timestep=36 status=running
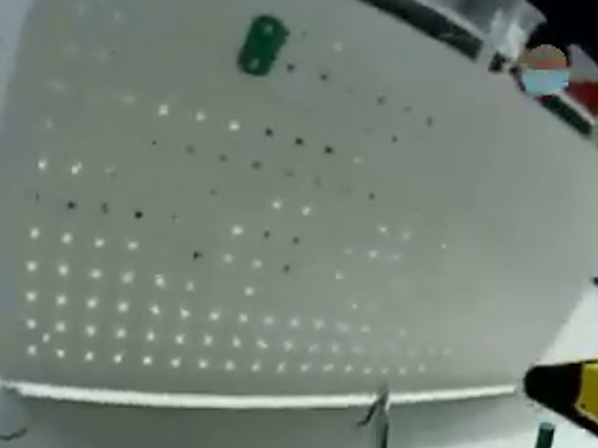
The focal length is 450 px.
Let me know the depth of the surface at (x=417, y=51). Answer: 33.7 centimetres
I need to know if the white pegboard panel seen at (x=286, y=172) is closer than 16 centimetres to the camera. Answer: no
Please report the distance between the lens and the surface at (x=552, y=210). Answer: 46.6 centimetres
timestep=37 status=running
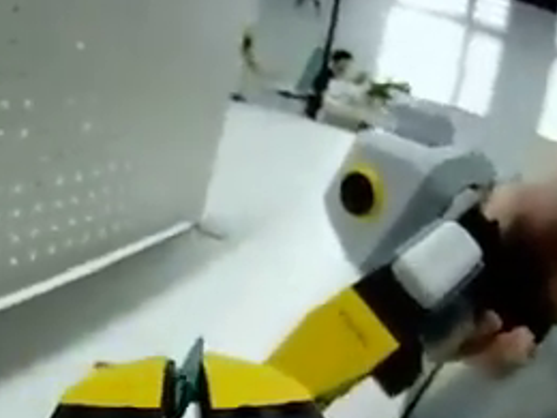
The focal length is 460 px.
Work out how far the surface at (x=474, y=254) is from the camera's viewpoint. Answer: 15.2 centimetres
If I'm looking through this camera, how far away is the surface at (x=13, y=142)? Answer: 32.6 centimetres
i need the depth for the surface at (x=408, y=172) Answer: 20.7 centimetres
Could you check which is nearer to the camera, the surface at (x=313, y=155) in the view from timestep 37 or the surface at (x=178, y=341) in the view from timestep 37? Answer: the surface at (x=178, y=341) in the view from timestep 37
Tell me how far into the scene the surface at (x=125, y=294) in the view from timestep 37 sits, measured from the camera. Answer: 47.6 centimetres
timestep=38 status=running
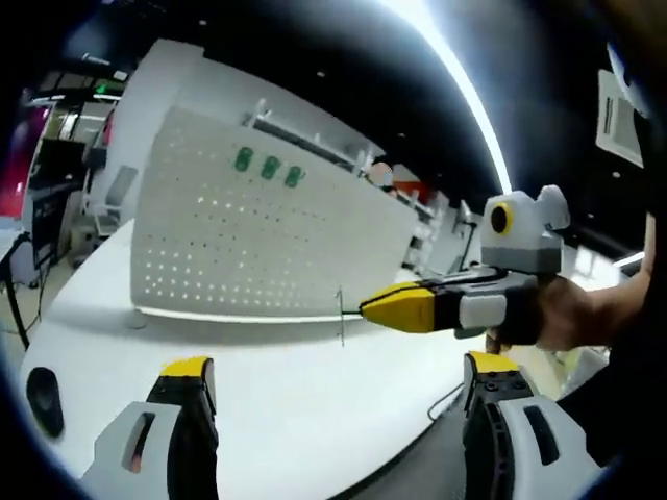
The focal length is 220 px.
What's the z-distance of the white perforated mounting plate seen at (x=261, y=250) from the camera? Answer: 41.1 centimetres
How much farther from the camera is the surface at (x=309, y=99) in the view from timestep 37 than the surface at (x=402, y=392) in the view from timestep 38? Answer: 188.4 centimetres
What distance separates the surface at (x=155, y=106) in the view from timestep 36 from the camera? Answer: 29.1 centimetres
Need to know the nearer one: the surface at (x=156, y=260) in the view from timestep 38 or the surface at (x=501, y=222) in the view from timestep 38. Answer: the surface at (x=501, y=222) in the view from timestep 38
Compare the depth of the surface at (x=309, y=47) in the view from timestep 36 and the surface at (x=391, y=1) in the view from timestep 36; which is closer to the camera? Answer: the surface at (x=309, y=47) in the view from timestep 36
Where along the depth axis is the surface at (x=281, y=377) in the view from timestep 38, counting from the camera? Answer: 31.5 centimetres
